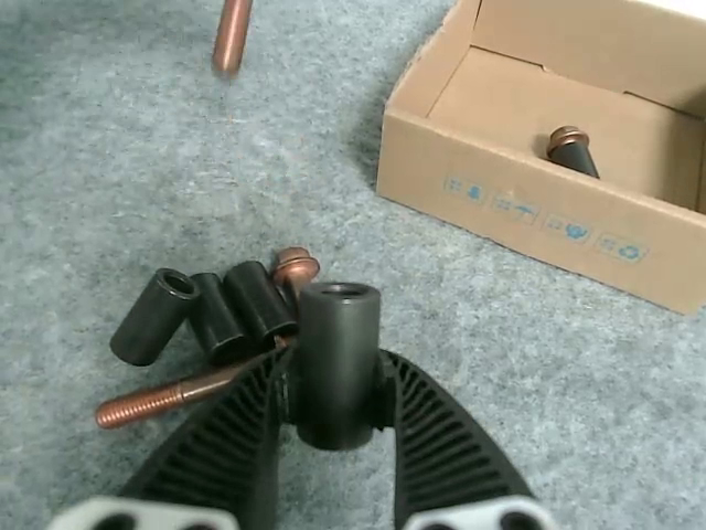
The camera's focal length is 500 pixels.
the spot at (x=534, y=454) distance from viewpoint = 0.177 metres.
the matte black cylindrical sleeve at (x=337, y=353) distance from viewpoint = 0.113 metres.
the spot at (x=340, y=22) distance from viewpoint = 0.330 metres.
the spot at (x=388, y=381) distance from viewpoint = 0.112 metres.
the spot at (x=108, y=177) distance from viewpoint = 0.238 metres.
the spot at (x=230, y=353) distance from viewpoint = 0.183 metres.
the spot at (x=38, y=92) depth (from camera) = 0.270 metres.
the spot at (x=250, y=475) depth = 0.083 metres.
